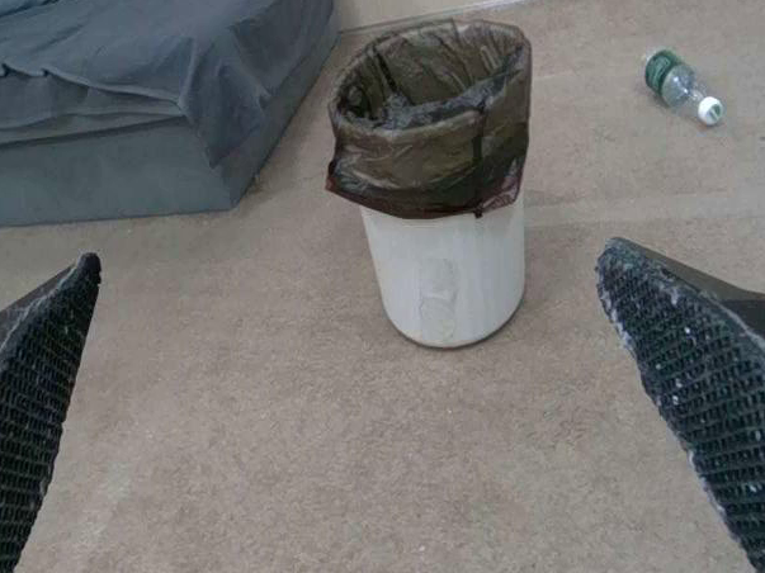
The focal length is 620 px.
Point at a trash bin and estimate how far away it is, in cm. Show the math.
Location: (421, 148)
Opposite edges: (328, 179), (520, 186)
Size in the image = √((520 − 328)² + (186 − 179)²) = 192 px
True size ≈ 21.7 cm
Depth = focal length × true size ÷ size in the image = 620 × 21.7 ÷ 192 = 70.1 cm
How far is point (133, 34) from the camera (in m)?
1.136
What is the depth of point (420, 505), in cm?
59.4
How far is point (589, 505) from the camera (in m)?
0.541
